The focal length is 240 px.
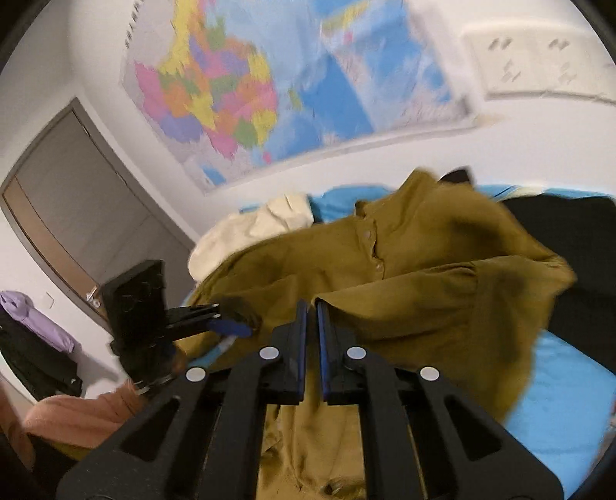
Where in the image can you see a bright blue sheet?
[558,385]

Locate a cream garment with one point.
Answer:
(250, 235)

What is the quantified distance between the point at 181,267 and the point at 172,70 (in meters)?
1.351

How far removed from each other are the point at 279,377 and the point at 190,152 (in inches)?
30.66

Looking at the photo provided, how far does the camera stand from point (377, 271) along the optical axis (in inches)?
12.21

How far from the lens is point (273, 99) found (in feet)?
1.161

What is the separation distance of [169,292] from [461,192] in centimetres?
167.2

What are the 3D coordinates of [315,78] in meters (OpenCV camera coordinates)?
(0.007, -0.259, 0.288)

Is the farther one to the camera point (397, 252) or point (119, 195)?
point (119, 195)

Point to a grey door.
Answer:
(77, 200)

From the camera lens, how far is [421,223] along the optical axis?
256 mm

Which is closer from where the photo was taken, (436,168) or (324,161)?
(436,168)

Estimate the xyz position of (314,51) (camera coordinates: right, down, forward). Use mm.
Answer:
(6, -285, 250)

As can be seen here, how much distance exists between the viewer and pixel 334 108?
1.056ft

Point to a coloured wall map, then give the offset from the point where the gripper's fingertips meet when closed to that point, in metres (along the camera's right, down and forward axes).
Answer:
(250, 89), offset (-0.111, -0.335, 0.225)

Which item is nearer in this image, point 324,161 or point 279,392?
point 279,392

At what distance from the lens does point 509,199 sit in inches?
9.50

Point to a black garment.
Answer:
(578,239)

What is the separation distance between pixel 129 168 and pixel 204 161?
0.990 metres

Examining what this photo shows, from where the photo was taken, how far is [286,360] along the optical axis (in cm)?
7.4

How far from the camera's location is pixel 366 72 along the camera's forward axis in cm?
25.0

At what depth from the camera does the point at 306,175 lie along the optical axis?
1.586 ft
